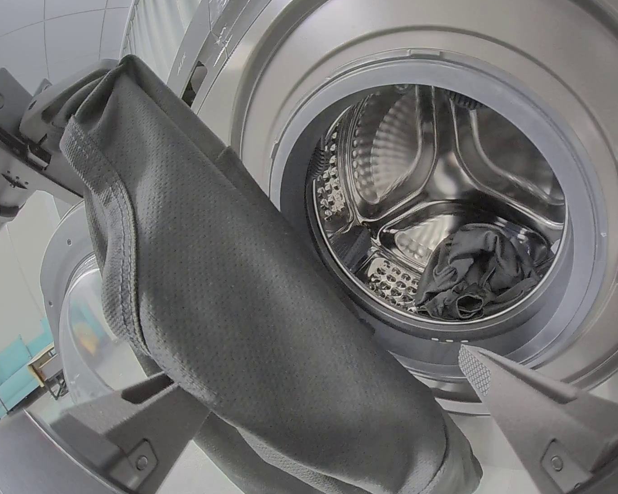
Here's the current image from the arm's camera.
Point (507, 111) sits 8.9 cm from the camera.
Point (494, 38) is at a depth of 7.6 cm.
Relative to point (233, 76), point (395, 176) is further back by 24.8 cm.
